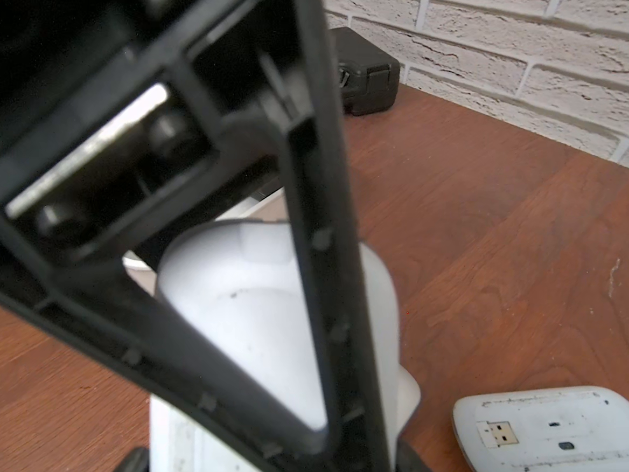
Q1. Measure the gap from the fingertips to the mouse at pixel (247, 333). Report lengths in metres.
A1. approx. 0.047 m

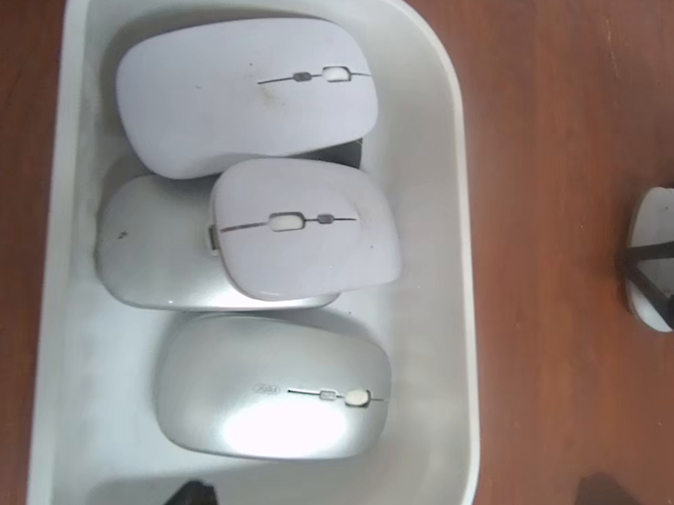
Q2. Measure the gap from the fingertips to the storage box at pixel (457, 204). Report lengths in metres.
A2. approx. 0.143 m

